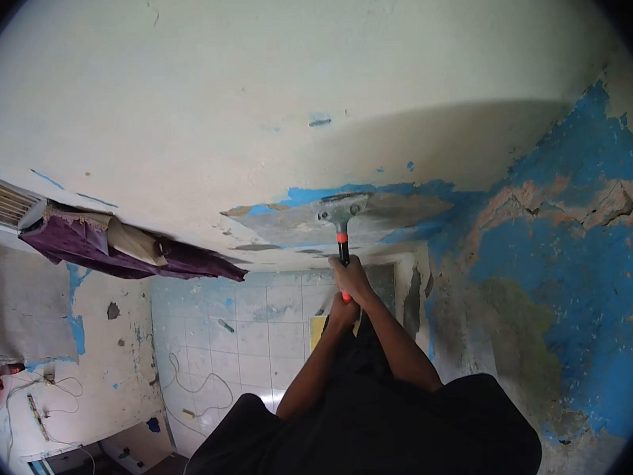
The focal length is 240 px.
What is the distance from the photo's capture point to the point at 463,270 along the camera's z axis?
1.820 ft

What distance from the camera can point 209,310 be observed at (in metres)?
2.008

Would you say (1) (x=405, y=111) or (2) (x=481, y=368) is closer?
(1) (x=405, y=111)

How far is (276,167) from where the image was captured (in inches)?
12.87

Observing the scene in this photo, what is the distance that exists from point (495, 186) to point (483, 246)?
0.137m

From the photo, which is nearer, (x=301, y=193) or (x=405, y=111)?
(x=405, y=111)

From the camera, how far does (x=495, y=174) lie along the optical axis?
0.332 meters

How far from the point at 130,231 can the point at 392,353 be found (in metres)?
0.706

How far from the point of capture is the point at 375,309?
17.97 inches

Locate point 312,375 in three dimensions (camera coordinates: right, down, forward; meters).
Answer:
(-0.007, 0.286, 0.449)

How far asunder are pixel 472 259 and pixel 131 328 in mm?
2693

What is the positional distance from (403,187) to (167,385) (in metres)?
2.888

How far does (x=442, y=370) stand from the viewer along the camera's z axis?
0.645 m

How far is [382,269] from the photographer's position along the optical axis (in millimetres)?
1864

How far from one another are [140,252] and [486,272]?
2.817 ft

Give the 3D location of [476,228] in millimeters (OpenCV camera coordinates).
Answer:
(370, -23, 474)

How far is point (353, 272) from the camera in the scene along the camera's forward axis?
481 mm

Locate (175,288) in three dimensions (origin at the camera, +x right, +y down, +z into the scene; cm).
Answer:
(-143.8, 50.8, 215.2)

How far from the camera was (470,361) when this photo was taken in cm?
45.7

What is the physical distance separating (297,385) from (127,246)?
54.8cm
